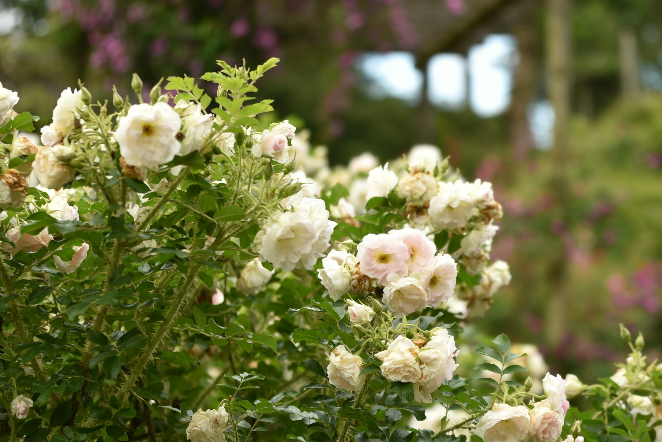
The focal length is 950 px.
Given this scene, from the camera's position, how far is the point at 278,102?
40.0 ft

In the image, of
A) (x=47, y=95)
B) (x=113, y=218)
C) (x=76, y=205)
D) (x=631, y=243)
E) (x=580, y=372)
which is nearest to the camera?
(x=113, y=218)

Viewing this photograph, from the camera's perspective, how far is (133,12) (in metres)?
6.17

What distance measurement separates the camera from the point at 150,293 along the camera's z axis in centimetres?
134

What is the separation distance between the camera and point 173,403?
163cm

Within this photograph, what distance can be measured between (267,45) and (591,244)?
10.1 feet

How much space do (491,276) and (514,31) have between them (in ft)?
24.4

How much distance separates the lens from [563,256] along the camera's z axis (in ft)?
21.5

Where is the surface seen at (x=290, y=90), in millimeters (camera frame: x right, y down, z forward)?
(-515, -1690, 12439)

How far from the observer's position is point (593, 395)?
1598 millimetres

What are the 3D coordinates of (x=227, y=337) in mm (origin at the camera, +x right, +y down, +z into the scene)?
(-150, 169, 1397)

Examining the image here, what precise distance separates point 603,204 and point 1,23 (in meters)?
13.9

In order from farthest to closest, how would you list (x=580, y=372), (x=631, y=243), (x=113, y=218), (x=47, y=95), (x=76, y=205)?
(x=631, y=243), (x=47, y=95), (x=580, y=372), (x=76, y=205), (x=113, y=218)

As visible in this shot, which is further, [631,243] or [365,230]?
[631,243]

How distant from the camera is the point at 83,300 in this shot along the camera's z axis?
1.26 m

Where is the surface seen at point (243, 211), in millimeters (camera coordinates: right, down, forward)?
(-113, -13, 1244)

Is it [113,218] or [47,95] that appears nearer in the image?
[113,218]

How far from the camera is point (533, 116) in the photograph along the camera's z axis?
16.2 m

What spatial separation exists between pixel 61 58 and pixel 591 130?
921 centimetres

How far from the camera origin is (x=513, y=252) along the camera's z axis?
687 cm

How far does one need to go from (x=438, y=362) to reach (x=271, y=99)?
0.40 m

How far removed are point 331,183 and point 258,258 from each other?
64cm

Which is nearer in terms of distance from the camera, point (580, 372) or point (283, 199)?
point (283, 199)
